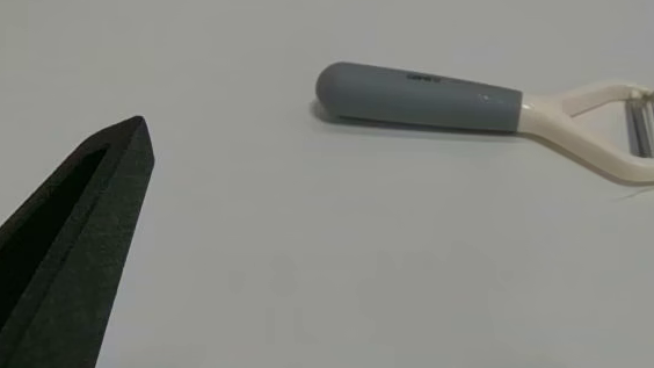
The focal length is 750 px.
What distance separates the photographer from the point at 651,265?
25.2 cm

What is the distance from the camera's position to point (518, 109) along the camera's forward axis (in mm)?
305

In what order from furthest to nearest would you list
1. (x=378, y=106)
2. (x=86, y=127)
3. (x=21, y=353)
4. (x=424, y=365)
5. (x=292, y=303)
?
(x=86, y=127), (x=378, y=106), (x=292, y=303), (x=424, y=365), (x=21, y=353)

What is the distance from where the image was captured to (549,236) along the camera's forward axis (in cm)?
26.6

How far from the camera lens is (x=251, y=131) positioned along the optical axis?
32.5 cm

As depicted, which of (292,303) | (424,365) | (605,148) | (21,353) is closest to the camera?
(21,353)

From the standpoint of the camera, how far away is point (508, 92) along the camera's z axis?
12.10 inches

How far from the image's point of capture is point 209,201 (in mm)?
292

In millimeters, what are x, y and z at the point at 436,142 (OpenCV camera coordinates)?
(46, -17, 312)

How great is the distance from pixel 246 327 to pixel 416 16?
217 millimetres

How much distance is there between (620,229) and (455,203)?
0.200 feet

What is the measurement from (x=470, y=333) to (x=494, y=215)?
5.7 centimetres

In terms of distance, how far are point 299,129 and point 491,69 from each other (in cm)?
10.0

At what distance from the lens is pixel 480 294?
0.247 m

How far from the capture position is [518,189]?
0.285 metres

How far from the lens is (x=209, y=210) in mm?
288

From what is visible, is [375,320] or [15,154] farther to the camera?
[15,154]

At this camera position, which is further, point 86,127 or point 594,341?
point 86,127

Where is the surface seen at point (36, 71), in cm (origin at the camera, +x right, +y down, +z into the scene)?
(-13.9, -5.4, 37.2)

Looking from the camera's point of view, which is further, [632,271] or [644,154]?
[644,154]

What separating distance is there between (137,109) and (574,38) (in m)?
0.216

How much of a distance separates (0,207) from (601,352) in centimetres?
22.4

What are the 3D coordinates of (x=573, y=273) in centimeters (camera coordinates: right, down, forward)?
(8.4, 3.0, 25.1)
